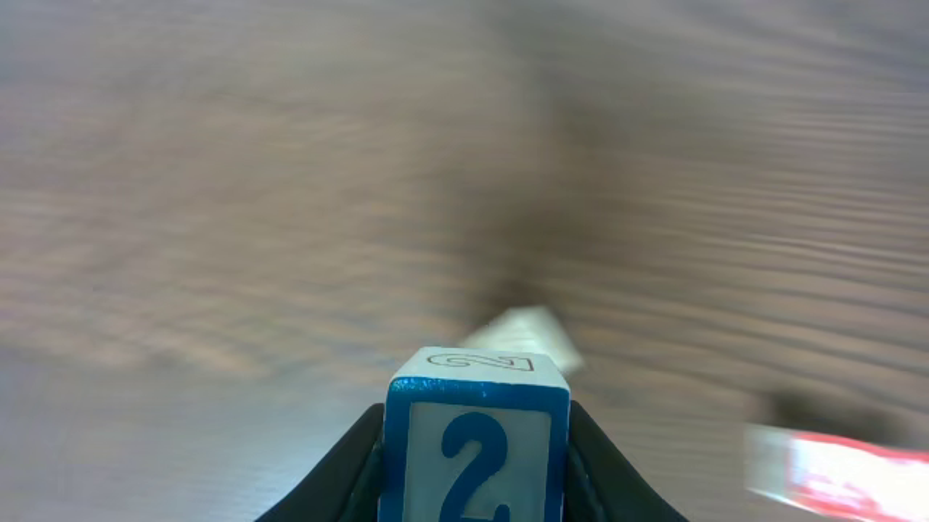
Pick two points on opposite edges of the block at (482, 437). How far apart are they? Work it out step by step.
Actual span ≈ 3.0 cm
Endpoints: (383, 432), (566, 443)
Span in pixels = √((566 - 383)² + (443 - 432)²) = 183 px
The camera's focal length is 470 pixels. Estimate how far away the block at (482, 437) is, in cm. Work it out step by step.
Distance = focal length × actual span / span in pixels = 470 × 3.0 / 183 = 7.7 cm
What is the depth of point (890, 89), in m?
0.270
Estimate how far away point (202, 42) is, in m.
0.267
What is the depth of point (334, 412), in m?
0.222
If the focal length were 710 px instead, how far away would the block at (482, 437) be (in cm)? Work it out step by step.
Distance = focal length × actual span / span in pixels = 710 × 3.0 / 183 = 11.6 cm
